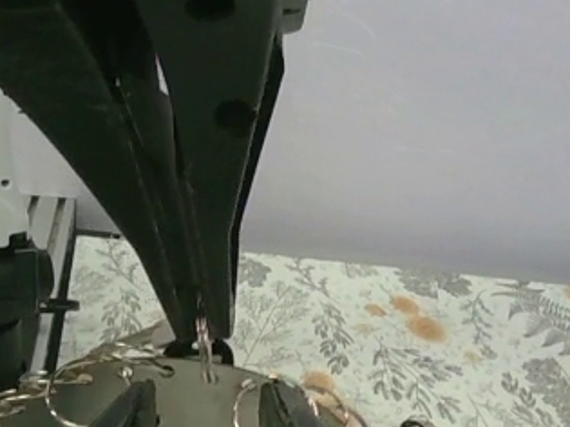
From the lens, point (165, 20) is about 11.0 centimeters away.
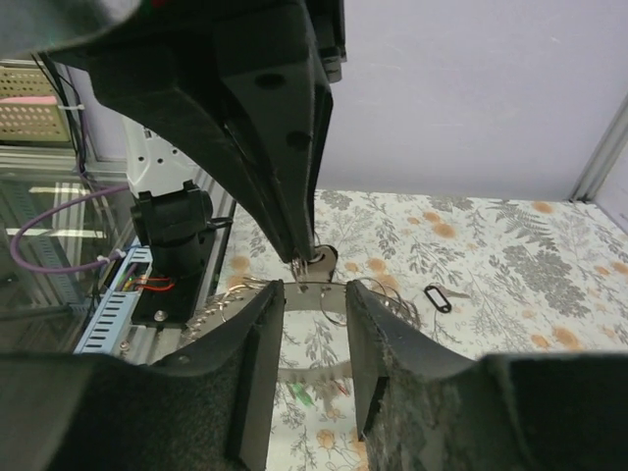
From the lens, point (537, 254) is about 62.5 centimeters away.
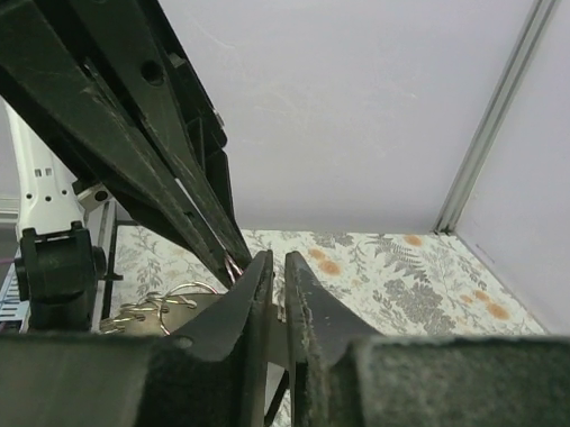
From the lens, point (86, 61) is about 15.4 centimeters away.
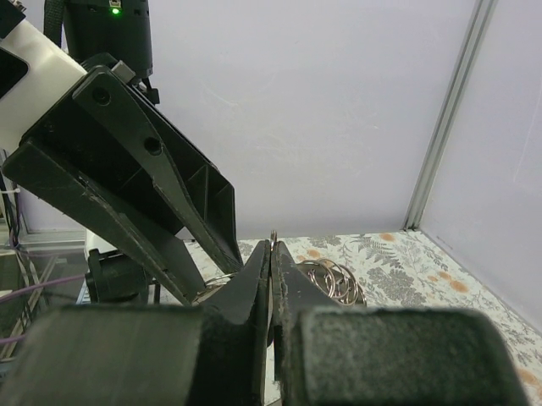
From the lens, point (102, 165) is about 17.4 centimeters away.
